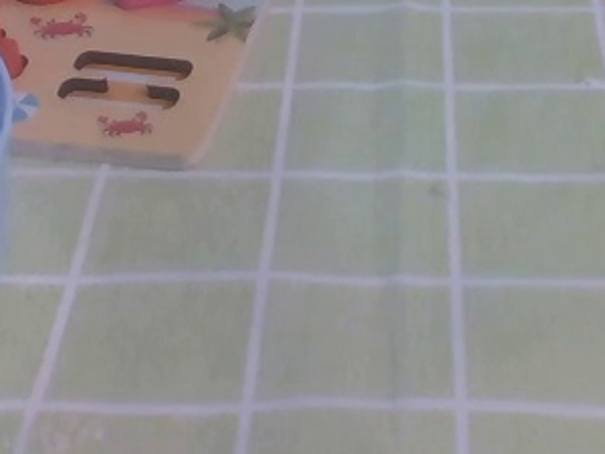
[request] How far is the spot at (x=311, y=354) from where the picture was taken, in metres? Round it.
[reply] 0.30 m
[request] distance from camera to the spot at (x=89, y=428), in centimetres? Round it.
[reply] 29 cm
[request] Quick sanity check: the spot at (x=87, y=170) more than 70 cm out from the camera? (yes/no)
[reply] no
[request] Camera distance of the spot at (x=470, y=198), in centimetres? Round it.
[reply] 33 cm
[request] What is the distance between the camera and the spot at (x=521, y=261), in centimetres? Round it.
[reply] 31 cm
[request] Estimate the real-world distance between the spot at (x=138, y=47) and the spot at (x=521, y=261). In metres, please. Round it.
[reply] 0.15 m
